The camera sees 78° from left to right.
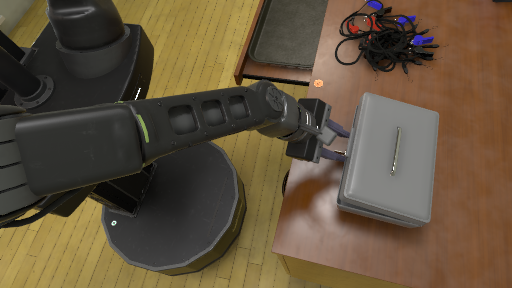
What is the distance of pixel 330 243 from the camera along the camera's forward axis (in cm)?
66.4

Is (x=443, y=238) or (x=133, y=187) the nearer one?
(x=443, y=238)

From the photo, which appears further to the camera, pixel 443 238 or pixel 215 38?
pixel 215 38

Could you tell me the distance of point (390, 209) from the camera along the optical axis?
23.22 inches

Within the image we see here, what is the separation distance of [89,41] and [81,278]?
4.082ft

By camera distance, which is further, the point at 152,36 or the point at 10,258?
the point at 152,36

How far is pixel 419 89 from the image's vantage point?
801 millimetres

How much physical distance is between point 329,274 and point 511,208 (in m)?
0.458

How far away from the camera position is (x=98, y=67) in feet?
2.241

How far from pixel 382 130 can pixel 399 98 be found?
198mm

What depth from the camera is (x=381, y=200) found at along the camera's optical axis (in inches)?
23.27

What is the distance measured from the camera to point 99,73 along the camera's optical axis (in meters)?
0.693

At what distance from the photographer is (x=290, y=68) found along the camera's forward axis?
1.035 m

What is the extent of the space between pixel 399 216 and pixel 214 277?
1.010m

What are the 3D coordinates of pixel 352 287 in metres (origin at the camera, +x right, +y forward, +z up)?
(0.322, 1.062, -0.479)

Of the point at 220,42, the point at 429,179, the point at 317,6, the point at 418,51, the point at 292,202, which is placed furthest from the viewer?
the point at 220,42

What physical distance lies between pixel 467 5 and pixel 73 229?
6.031ft

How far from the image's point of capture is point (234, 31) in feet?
6.698

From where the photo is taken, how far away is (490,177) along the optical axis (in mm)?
681

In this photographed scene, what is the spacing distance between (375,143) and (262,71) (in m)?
0.519

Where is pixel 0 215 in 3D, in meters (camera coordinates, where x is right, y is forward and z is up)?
(-0.189, 0.236, -0.053)

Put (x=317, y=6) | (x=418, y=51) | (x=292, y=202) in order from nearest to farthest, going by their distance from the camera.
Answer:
1. (x=292, y=202)
2. (x=418, y=51)
3. (x=317, y=6)

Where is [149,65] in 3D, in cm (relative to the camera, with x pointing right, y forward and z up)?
(-25.8, 77.1, 19.0)
